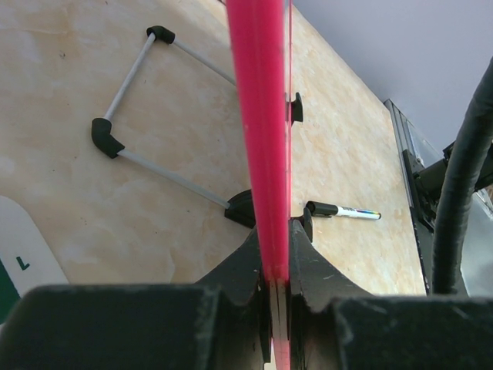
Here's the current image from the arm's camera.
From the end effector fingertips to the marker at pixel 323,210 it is 7.2 inches.
